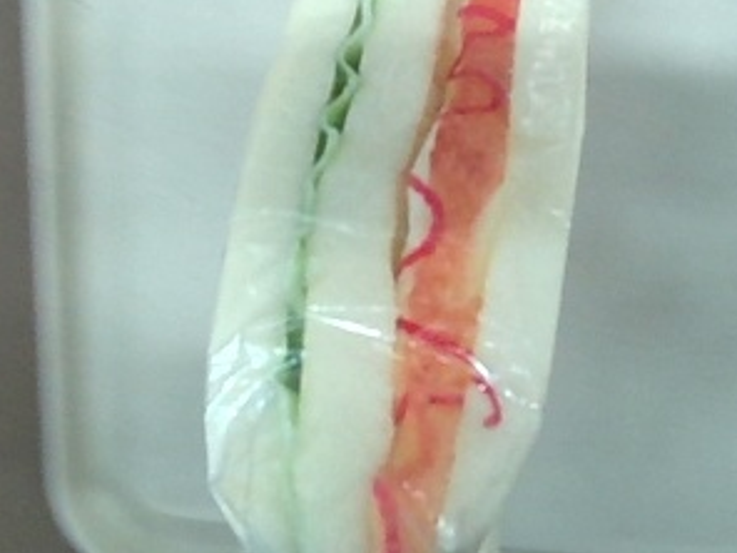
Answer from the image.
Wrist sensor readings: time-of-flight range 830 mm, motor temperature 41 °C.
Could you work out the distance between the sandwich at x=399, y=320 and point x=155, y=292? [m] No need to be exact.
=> 0.15 m
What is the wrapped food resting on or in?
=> A pale tray
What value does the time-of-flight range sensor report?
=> The time-of-flight range sensor reports 830 mm.
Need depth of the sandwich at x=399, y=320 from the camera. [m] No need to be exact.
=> 0.12 m
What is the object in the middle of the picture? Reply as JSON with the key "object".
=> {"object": "sandwich"}
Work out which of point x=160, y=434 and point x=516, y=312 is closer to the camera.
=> point x=516, y=312
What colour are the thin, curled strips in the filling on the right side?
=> The thin, curled strips are red.
